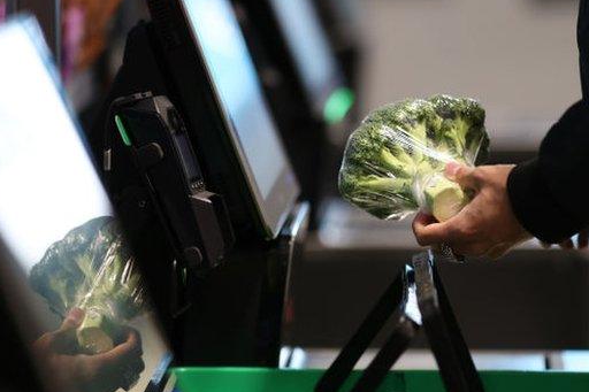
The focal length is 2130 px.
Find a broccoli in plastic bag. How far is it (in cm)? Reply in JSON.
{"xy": [413, 158], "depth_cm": 209.1}
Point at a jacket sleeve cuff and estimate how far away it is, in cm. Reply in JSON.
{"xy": [537, 206], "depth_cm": 188.5}
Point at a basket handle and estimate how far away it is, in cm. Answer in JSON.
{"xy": [406, 320], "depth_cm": 186.3}
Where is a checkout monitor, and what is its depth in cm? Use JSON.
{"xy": [48, 237], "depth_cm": 165.0}
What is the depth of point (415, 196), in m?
2.08
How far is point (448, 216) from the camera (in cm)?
201.7
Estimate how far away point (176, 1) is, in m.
2.06
